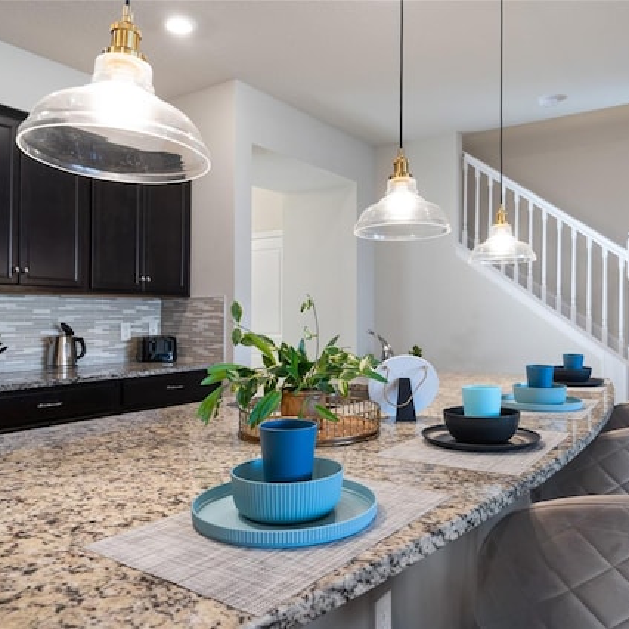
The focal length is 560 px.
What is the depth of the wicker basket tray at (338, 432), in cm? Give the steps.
Opposite edges: (238, 436), (380, 410)
Real size: about 37.4 cm
Size in the image = sqrt((380 - 238)^2 + (436 - 410)^2) = 144 px
Distance from the camera = focal length * real size / size in the image = 560 * 37.4 / 144 = 145.4 cm
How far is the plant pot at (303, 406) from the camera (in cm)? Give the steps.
Opposite edges: (280, 404), (326, 403)
Real size: about 10.8 cm
Size in the image = sqrt((326 - 280)^2 + (404 - 403)^2) = 46 px
Distance from the camera = focal length * real size / size in the image = 560 * 10.8 / 46 = 131.5 cm
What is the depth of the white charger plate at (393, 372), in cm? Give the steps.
Opposite edges: (367, 386), (438, 386)
Real size: about 21.5 cm
Size in the image = 438 - 367 = 71 px
Distance from the camera = focal length * real size / size in the image = 560 * 21.5 / 71 = 169.6 cm
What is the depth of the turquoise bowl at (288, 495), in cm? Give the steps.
Opposite edges: (231, 492), (342, 488)
Real size: about 15.3 cm
Size in the image = sqrt((342 - 231)^2 + (492 - 488)^2) = 111 px
Distance from the camera = focal length * real size / size in the image = 560 * 15.3 / 111 = 77.2 cm
